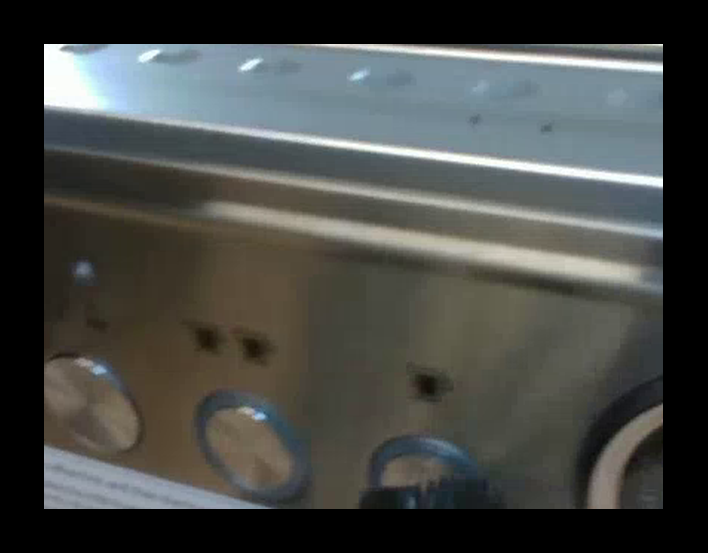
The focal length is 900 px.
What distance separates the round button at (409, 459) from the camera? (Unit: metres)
0.125

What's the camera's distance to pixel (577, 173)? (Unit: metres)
0.099

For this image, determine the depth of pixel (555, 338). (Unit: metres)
0.106

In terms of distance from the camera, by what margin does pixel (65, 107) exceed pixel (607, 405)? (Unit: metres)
0.021

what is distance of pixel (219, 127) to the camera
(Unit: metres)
0.119

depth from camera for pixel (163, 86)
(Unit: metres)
0.131

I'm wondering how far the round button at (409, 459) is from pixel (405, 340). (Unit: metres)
0.020

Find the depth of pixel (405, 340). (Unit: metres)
0.116

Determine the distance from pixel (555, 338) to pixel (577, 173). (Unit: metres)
0.020

